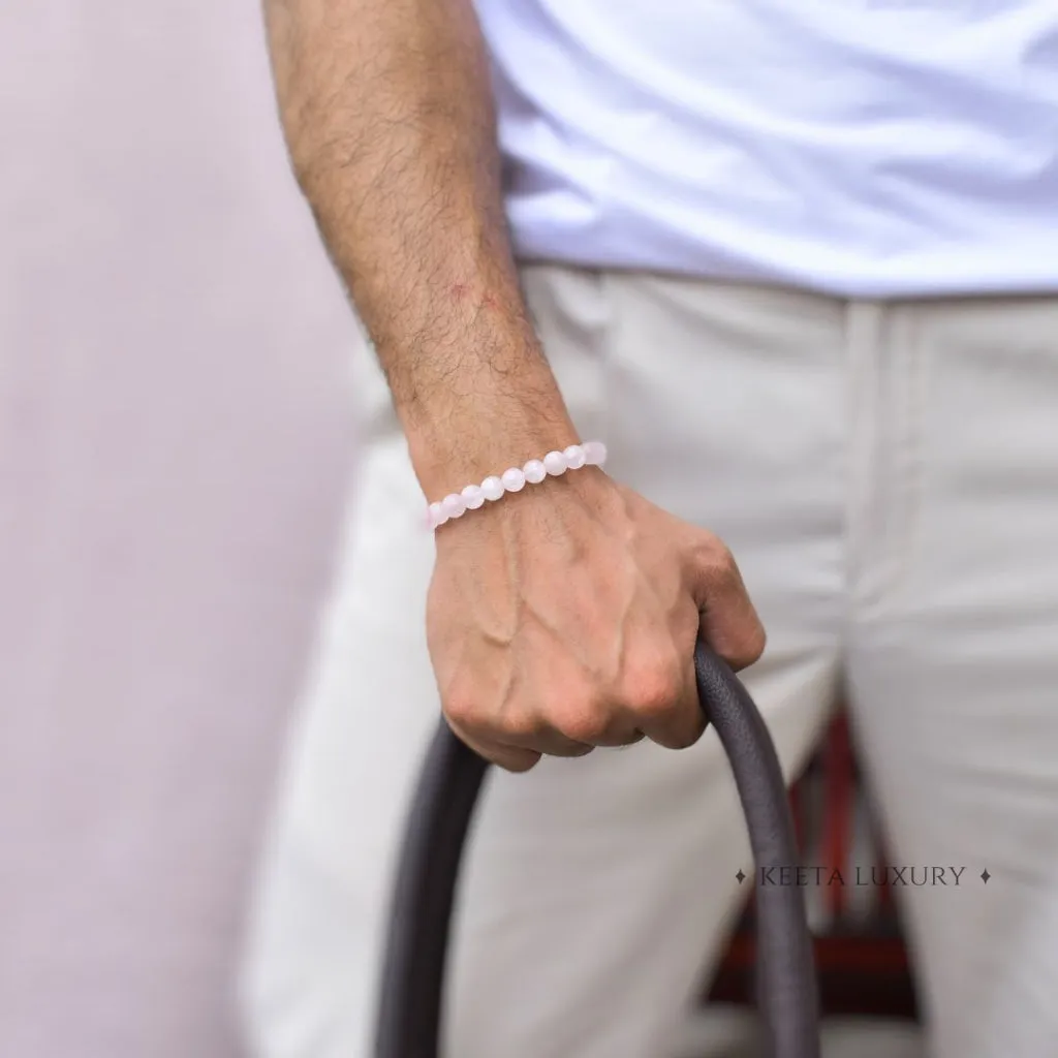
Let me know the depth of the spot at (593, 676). 637 mm.
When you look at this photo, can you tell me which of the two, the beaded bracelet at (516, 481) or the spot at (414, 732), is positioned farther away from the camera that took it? The spot at (414, 732).
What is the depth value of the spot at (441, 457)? 693 mm.
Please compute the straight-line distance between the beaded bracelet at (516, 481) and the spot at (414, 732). 176 mm.
